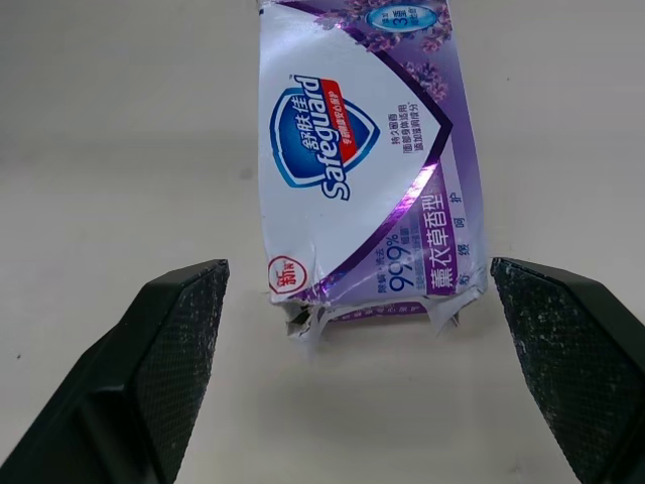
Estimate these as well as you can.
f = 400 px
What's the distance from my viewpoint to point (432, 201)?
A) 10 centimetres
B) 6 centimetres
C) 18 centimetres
A)
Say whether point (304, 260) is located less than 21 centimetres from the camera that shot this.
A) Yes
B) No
A)
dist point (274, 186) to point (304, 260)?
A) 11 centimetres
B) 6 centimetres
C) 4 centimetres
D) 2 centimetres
D)
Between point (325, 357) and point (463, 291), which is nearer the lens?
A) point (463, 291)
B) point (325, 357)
A)
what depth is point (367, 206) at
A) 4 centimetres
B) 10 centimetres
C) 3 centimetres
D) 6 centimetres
B)
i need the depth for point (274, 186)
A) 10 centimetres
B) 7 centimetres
A)
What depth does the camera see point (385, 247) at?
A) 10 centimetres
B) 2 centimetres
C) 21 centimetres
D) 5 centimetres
A)
